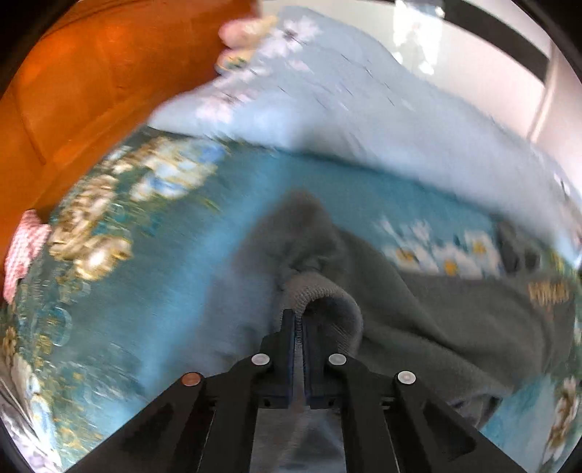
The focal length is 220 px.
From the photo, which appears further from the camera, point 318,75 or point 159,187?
point 318,75

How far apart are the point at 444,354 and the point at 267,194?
26.8 cm

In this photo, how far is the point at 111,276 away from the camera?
211 millimetres

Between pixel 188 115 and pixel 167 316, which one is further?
pixel 188 115

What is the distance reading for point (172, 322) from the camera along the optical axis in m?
0.185

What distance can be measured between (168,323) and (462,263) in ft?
1.101

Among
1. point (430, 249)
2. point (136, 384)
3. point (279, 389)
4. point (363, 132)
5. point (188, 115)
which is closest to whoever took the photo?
point (279, 389)

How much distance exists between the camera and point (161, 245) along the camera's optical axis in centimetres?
23.8

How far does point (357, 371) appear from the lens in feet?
0.221

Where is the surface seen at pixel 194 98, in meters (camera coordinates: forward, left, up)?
(0.357, 0.215, 0.335)

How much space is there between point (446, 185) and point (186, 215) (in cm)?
38.5

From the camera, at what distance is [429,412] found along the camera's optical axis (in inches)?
1.80

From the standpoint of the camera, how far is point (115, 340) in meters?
0.167

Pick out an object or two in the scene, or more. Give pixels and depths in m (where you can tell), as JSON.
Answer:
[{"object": "sweatshirt", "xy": [455, 320], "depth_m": 0.171}, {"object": "pink cloth", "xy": [26, 247]}]

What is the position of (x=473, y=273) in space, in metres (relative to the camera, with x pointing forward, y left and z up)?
(0.207, -0.220, -0.025)

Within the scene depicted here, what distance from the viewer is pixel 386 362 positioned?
14.3 centimetres

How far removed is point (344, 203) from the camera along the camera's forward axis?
272mm

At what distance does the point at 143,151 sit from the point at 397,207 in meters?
0.521
